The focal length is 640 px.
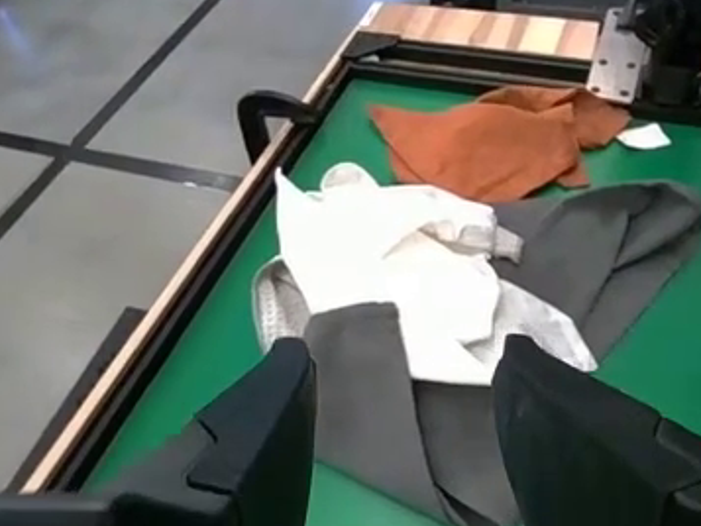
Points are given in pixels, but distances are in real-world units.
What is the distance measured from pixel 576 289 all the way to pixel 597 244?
0.164ft

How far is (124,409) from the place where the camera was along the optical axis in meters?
0.513

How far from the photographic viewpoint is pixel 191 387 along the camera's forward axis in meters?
0.525

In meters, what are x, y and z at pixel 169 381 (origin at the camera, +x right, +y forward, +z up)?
(-0.152, 0.532, -0.100)

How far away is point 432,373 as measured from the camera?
1.486 ft

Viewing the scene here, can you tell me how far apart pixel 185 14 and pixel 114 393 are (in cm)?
252.3

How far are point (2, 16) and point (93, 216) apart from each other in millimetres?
1612

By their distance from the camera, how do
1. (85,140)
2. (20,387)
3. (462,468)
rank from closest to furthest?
(462,468)
(20,387)
(85,140)

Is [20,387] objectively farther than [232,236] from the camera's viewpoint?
Yes

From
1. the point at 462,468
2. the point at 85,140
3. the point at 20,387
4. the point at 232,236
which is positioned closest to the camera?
the point at 462,468

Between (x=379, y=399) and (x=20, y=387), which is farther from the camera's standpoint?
(x=20, y=387)

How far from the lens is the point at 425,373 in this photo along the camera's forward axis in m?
0.455

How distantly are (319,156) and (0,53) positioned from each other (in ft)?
8.478

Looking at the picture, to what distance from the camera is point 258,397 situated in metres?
0.079

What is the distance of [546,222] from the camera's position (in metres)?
0.573

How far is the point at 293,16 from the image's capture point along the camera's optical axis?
2570 mm

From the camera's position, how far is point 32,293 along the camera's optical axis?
1786 mm

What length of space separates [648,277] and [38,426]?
1447 millimetres

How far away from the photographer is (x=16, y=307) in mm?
1762

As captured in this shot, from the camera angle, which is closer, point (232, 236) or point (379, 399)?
point (379, 399)

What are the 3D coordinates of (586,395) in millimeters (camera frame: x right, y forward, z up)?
(30, 80, -17)

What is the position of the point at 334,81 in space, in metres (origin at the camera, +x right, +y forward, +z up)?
(-0.019, 0.771, 0.221)

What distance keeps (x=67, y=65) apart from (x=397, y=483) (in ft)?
8.548
